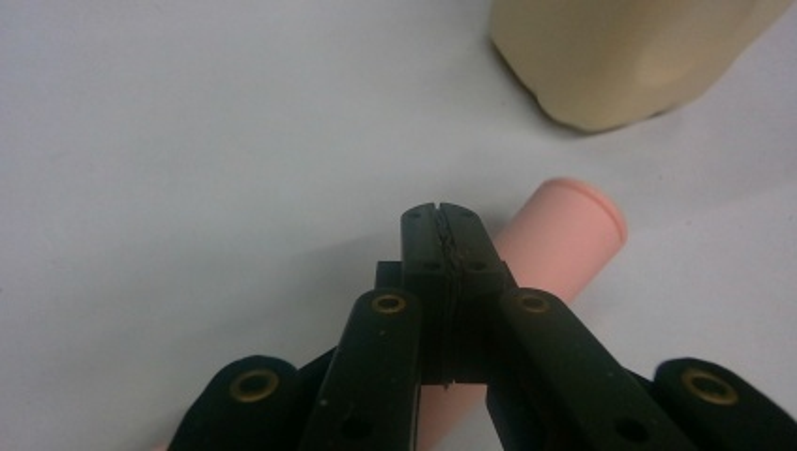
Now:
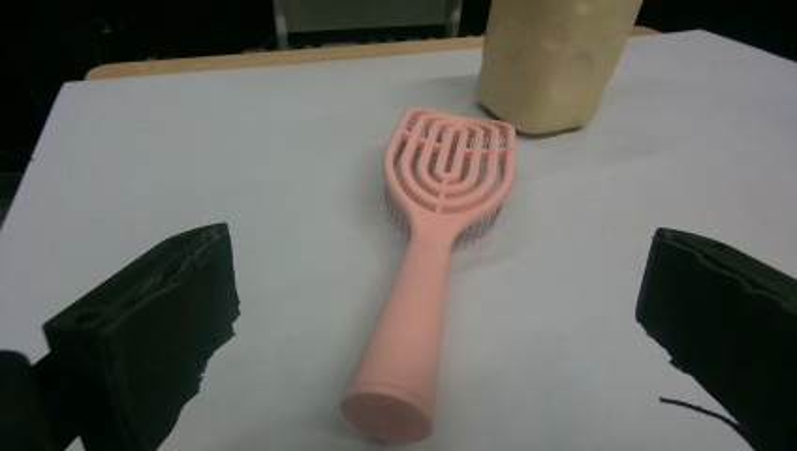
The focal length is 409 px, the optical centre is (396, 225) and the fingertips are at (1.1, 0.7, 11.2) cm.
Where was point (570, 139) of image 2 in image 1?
[652, 132]
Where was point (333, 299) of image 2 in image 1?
out of view
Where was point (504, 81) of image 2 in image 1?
[545, 31]
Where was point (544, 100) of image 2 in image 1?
[623, 82]
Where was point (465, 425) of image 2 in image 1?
out of view
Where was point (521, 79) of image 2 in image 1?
[582, 38]
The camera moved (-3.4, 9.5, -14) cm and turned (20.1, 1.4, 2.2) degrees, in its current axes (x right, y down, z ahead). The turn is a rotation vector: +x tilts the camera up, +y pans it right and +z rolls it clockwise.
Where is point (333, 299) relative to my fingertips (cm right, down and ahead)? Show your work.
Same point in image 1: out of view, so can't triangulate
Depth by eye ≈ 19.5 cm
Right of the camera = (x - centre x) * depth / focal length = (333 - 396) * 19.5 / 409 = -3.0 cm
Down from the camera = (y - centre y) * depth / focal length = (299 - 225) * 19.5 / 409 = 3.5 cm
From the fingertips = (right, down, depth) - fingertips = (-3.0, 3.5, 19.5) - (1.1, 0.7, 11.2) = (-4.1, 2.8, 8.3) cm
Between the fingers? no
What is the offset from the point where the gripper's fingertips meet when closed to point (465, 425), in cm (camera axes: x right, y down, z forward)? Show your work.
Same point in image 1: out of view, so can't triangulate
Depth by eye ≈ 15.5 cm
Right of the camera = (x - centre x) * depth / focal length = (465 - 396) * 15.5 / 409 = 2.6 cm
Down from the camera = (y - centre y) * depth / focal length = (425 - 225) * 15.5 / 409 = 7.6 cm
From the fingertips = (right, down, depth) - fingertips = (2.6, 7.6, 15.5) - (1.1, 0.7, 11.2) = (1.5, 6.9, 4.3) cm
Between the fingers? no
